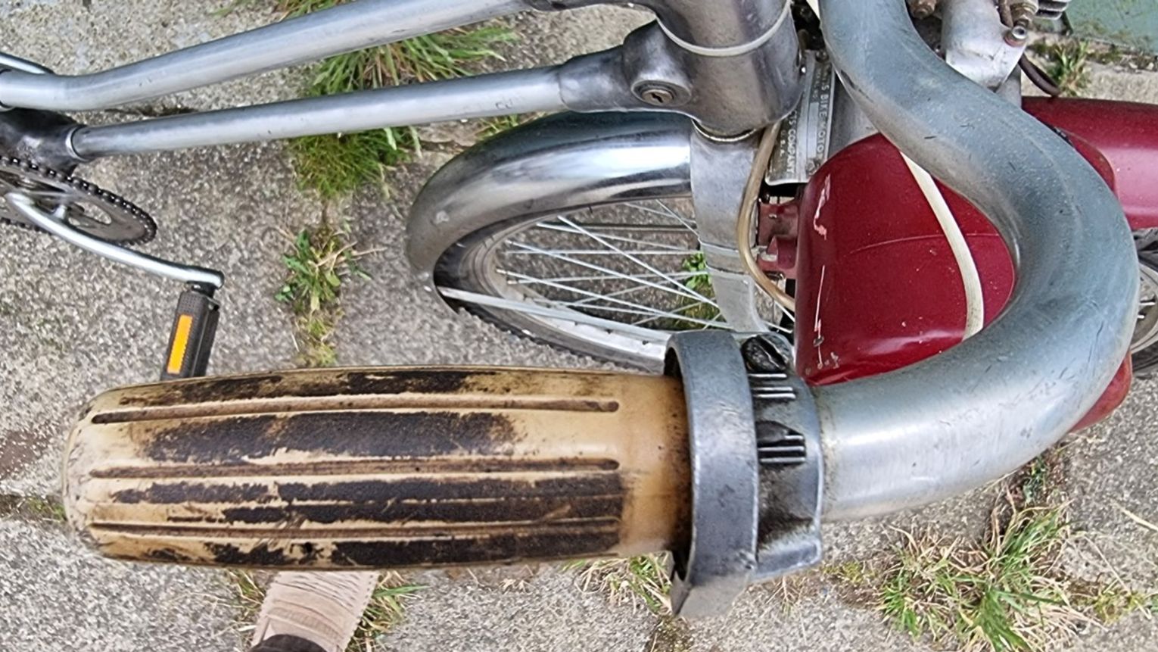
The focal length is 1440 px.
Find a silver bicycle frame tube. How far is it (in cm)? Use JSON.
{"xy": [333, 115], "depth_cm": 113.4}
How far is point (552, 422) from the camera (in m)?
0.599
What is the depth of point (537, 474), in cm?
59.3
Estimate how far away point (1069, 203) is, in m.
0.658
